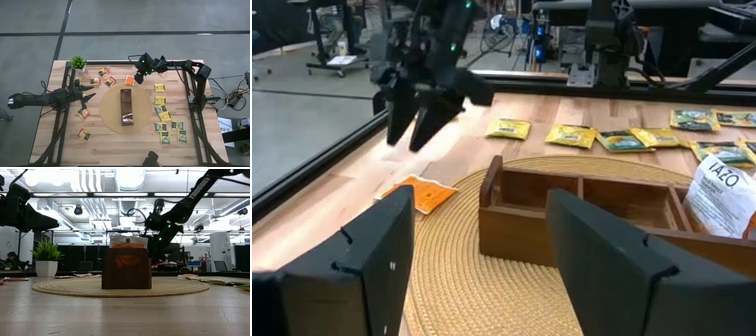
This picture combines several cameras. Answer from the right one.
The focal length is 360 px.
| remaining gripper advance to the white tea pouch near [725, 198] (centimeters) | 14 |
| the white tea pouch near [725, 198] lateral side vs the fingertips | right |
